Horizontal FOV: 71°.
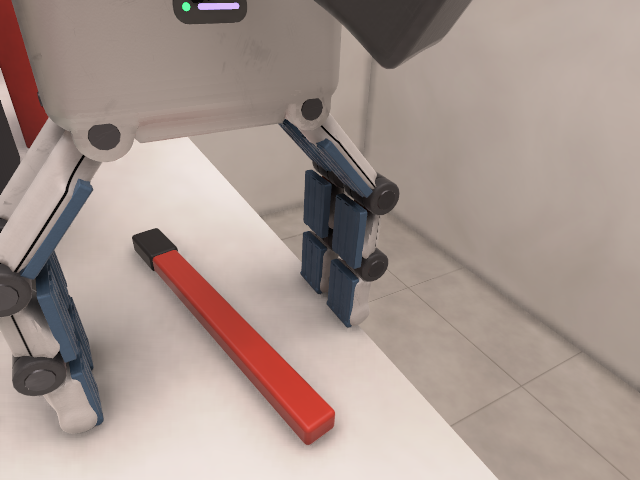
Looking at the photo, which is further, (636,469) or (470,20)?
(470,20)

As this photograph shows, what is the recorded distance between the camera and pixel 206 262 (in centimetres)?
25.4

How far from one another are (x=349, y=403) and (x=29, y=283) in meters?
0.118

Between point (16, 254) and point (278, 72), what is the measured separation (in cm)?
8.9

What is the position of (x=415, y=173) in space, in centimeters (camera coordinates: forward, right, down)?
(168.4, 35.6, -24.8)

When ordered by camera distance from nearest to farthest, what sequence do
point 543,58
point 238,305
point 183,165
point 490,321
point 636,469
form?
point 238,305 → point 183,165 → point 636,469 → point 543,58 → point 490,321

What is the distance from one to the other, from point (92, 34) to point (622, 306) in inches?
51.78

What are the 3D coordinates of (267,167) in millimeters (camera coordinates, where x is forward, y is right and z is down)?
(1745, -203, -280)

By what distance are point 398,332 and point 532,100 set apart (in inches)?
28.58

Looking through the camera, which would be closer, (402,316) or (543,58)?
(543,58)

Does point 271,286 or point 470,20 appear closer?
point 271,286

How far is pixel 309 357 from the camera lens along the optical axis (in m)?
0.197

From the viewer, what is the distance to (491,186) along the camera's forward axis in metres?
1.388

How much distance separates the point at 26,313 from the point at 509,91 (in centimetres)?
134.8

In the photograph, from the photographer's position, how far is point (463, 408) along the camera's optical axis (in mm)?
1082

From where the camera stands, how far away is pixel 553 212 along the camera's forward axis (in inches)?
48.26

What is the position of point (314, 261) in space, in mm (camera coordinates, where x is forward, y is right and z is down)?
(226, -3, 11)

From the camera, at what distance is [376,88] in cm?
176.3

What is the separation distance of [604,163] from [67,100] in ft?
4.024

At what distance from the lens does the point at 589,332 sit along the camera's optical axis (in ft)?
4.001

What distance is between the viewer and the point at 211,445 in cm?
16.1

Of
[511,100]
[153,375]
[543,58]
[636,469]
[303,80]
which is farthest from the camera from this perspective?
[511,100]

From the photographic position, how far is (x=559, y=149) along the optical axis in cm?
116.7
